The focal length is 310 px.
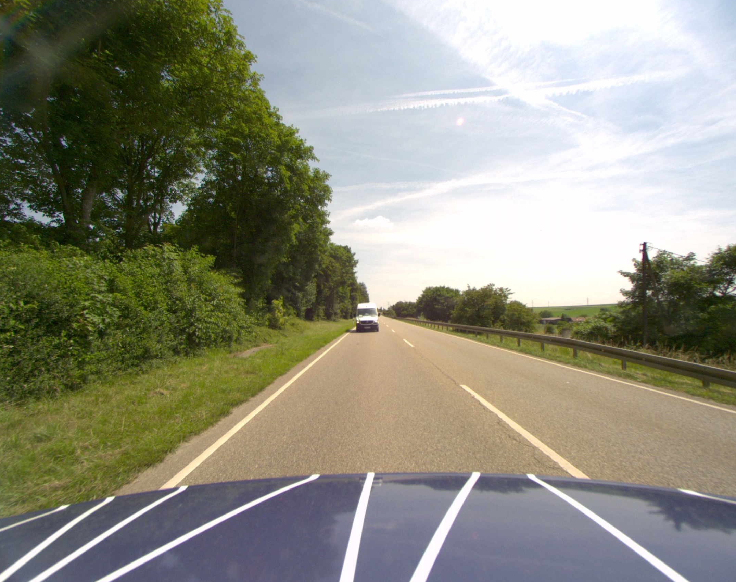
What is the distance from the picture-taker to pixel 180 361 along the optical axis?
31.0 feet

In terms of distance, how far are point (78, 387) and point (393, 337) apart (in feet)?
53.2

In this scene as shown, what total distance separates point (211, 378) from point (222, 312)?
421cm

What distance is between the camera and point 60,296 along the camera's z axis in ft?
20.2

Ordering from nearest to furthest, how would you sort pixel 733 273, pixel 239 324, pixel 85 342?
1. pixel 85 342
2. pixel 239 324
3. pixel 733 273

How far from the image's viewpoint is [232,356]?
12.5 meters

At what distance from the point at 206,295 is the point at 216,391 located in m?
5.76

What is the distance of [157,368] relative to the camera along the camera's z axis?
27.2ft

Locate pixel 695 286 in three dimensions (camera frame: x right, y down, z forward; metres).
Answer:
(23.09, -0.25, 21.80)

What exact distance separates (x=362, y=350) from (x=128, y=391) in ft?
28.4

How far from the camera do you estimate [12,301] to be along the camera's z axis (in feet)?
17.1

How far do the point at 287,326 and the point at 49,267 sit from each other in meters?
19.3

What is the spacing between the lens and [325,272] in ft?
159

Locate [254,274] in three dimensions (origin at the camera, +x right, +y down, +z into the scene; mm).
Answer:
(-7076, -938, 19623)

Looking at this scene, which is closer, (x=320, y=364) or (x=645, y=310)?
(x=320, y=364)

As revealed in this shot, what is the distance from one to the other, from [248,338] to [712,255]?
33.1m

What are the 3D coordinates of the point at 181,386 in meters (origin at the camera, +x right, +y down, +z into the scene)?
(-4.23, 2.19, 6.97)

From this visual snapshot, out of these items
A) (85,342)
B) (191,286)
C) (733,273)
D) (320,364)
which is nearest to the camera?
(85,342)

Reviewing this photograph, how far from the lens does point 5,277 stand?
540 centimetres

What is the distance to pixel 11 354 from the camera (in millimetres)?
5171

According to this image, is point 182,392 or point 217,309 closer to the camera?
point 182,392

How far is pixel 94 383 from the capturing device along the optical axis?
6473 millimetres

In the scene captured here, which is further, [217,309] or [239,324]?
[239,324]
